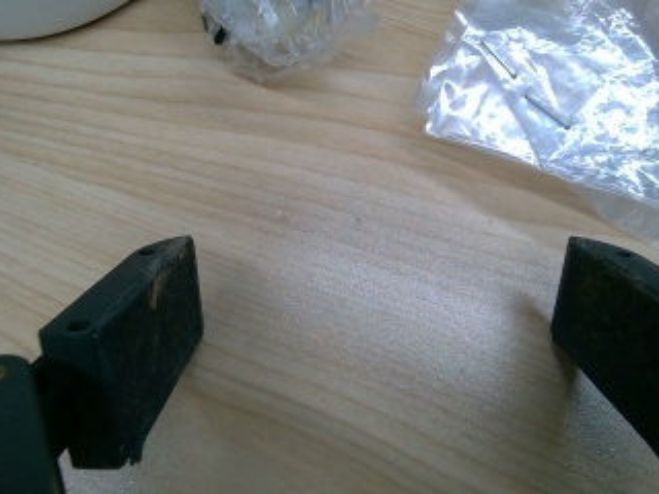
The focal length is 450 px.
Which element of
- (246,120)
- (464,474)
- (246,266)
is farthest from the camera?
(246,120)

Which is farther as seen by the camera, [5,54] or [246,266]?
[5,54]

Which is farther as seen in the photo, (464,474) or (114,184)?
(114,184)

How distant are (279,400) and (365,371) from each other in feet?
0.064

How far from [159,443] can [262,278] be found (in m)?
0.041

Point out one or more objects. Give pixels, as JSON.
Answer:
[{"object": "smaller crumpled clear bag", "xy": [281, 31]}]

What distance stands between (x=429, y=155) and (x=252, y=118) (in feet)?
0.170

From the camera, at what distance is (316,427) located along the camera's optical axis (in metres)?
0.093

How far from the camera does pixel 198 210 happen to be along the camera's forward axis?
4.58 inches

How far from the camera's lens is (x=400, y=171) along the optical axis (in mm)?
121

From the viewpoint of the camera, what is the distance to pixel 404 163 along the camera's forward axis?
122 millimetres

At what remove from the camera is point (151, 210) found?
0.117 metres

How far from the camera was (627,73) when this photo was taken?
4.98 inches

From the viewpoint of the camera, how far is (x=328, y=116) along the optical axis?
0.130 m

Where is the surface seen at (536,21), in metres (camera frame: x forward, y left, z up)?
(0.136, -0.064, 0.070)

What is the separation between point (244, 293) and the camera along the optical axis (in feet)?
0.348

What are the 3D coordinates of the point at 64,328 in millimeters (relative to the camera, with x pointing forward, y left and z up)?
(60, 35, -11)

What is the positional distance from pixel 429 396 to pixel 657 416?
0.135 ft
